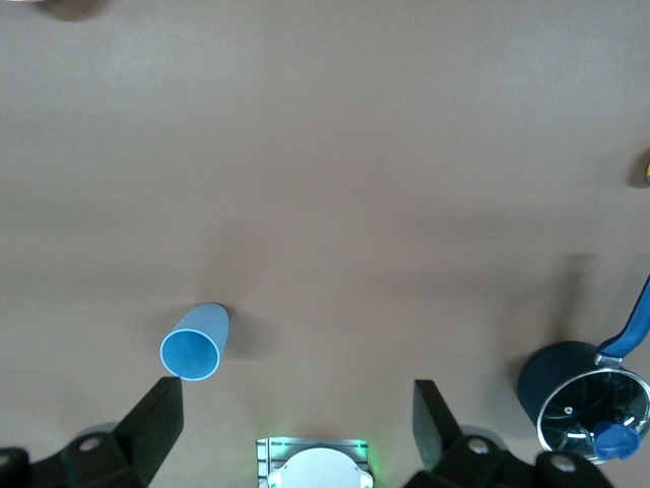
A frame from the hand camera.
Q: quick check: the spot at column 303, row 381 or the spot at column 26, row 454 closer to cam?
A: spot at column 26, row 454
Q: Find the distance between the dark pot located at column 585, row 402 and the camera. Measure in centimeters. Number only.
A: 57.1
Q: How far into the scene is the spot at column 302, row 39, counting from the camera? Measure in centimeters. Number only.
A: 48.9
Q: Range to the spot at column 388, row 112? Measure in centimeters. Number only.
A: 51.5
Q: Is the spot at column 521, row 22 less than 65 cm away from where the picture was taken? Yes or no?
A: yes
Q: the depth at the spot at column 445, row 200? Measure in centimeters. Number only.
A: 55.2
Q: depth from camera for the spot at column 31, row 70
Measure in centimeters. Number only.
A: 50.1
